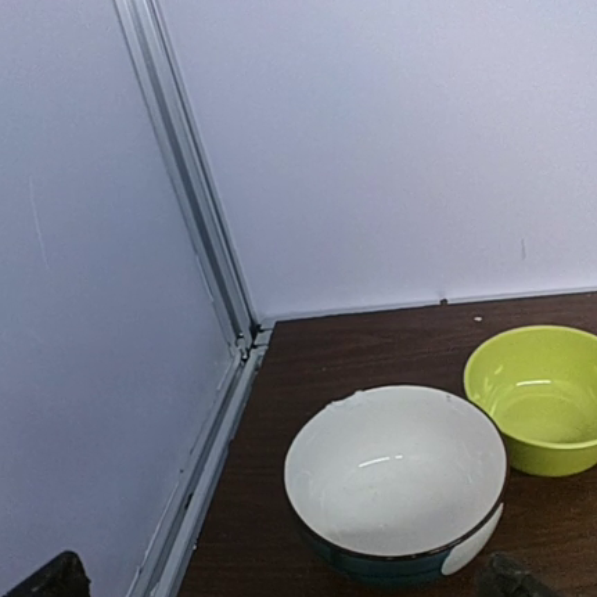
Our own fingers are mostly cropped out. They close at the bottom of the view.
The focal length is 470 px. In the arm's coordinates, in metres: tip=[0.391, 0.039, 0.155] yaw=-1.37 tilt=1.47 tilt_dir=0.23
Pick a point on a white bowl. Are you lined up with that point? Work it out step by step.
White bowl: pixel (396, 470)
Where the gripper would land, going straight down: below the picture
Offset right in the picture: about 0.041 m
Offset up in the picture: about 0.137 m
Picture right, in the arm's axes = (cos(yaw), sin(yaw)) = (cos(-1.37), sin(-1.37)) = (0.199, -0.980)
Picture up, in the arm's axes = (-sin(yaw), cos(yaw)) = (0.980, 0.199)
Move = offset right * picture right + offset up * picture up = 0.041 * (0.199, -0.980) + 0.137 * (0.980, 0.199) = (0.142, -0.013) m
New position = tip + move = (0.391, 0.039) + (0.142, -0.013) = (0.533, 0.026) m
Distance to move = sqrt(0.142^2 + (-0.013)^2) = 0.143 m
Lined up (within 0.02 m)? 0.143 >= 0.02, so no
